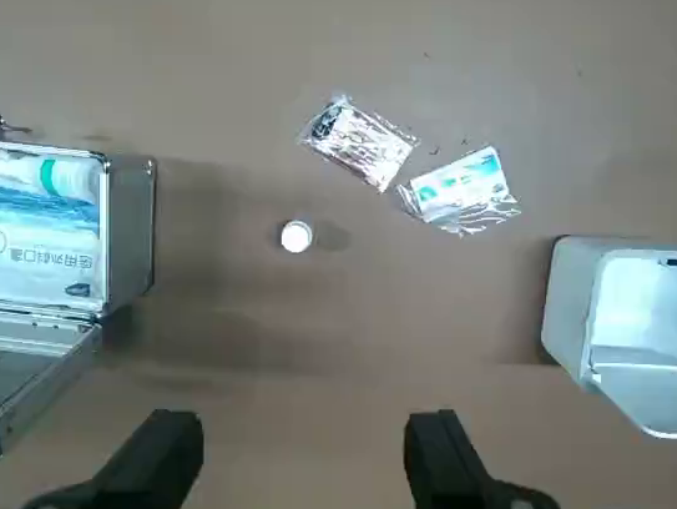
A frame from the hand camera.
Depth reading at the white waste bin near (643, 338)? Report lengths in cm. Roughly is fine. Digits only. 57
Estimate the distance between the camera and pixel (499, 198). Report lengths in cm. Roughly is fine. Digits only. 55
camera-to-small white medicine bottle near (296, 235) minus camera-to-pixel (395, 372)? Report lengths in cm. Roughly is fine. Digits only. -9
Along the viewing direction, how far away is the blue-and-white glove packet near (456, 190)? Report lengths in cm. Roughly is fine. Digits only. 55
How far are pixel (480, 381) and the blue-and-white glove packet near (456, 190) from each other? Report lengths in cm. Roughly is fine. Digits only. 24
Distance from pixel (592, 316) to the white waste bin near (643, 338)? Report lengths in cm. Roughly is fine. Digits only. 17
